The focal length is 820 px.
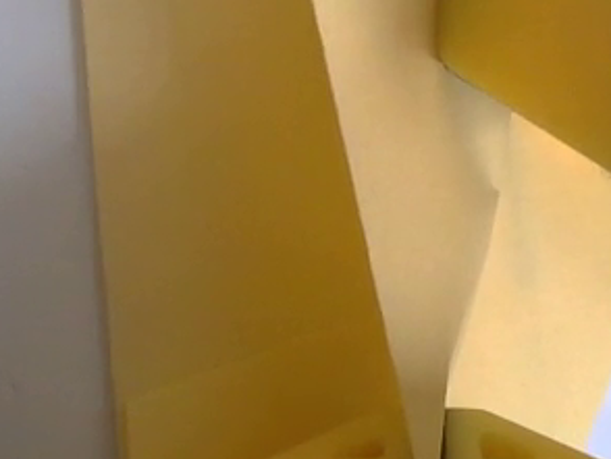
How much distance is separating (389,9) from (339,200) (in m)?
0.029

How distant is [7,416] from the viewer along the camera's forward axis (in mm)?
81

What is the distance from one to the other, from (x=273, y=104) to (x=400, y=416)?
0.037 metres

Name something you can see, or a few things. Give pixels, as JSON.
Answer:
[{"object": "paper", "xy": [406, 169]}]

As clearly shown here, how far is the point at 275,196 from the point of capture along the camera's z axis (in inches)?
3.78

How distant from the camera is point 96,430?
86mm

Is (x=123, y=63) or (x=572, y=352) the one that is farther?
(x=572, y=352)

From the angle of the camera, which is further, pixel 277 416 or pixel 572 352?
pixel 572 352

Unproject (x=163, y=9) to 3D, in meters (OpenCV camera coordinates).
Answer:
(-0.015, -0.023, 0.087)

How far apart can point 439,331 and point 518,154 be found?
0.044 m

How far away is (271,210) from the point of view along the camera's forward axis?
0.096 meters

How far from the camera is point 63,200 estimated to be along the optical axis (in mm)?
83

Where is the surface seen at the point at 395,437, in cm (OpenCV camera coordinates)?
(0.9, 2.1, 8.5)

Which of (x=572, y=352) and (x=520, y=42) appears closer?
(x=520, y=42)

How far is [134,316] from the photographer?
0.087 m

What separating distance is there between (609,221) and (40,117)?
0.090 m

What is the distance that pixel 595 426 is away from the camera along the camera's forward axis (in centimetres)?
13.0

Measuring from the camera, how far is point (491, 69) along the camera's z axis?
0.075 m
